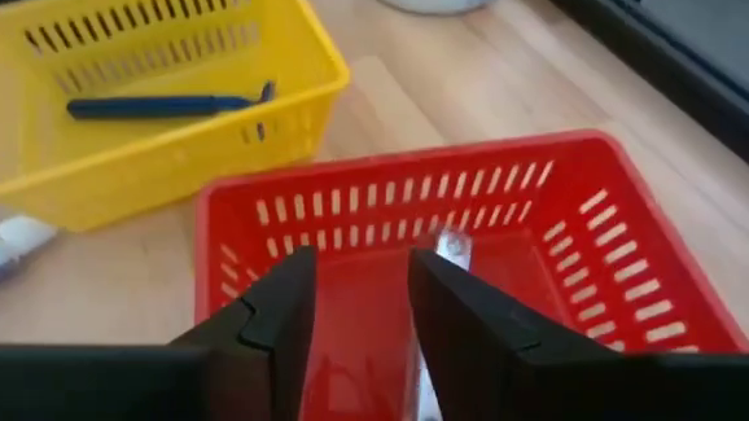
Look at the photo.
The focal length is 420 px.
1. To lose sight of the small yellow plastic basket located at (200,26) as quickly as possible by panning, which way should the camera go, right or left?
right
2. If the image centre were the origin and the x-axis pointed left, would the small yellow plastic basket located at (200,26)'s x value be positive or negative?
positive
